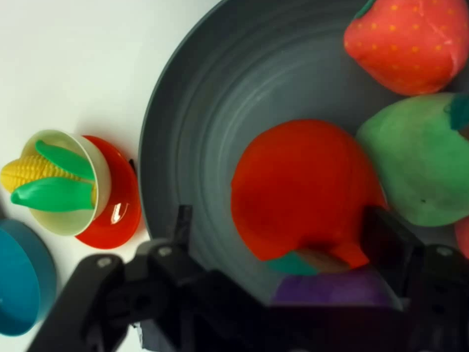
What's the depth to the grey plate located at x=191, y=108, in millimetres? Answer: It's about 245 millimetres away.
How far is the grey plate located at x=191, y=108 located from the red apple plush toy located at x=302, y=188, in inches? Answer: Roughly 4.4 inches in a straight line.
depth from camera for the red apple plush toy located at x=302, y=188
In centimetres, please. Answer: The red apple plush toy located at x=302, y=188 sits about 15.9 centimetres away.
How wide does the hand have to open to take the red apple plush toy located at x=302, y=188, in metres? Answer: Roughly 0.069 metres.
